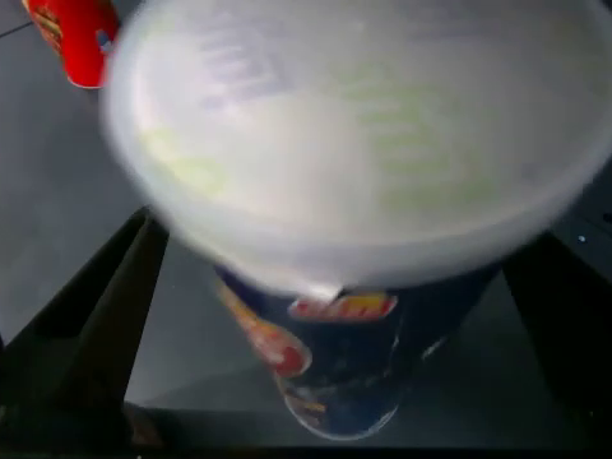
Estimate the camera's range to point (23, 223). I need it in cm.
29.7
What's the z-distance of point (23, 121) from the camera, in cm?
35.8
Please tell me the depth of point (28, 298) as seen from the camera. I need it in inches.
10.4
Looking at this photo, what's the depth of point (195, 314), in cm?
25.5
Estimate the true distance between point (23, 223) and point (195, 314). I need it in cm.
15.3
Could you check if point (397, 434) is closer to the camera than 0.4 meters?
Yes
